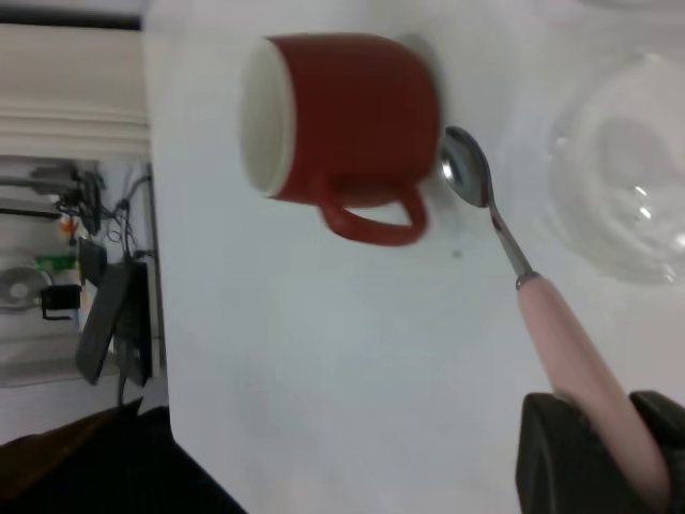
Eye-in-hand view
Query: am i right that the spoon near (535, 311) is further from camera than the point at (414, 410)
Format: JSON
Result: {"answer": false}
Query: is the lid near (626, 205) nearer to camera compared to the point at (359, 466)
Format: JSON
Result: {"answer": true}
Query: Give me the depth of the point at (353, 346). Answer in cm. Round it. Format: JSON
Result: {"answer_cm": 46}
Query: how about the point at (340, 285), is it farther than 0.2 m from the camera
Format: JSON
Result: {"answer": true}
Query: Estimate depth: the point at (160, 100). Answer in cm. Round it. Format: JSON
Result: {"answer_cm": 87}
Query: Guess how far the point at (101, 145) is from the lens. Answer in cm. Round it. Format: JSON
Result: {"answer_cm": 94}
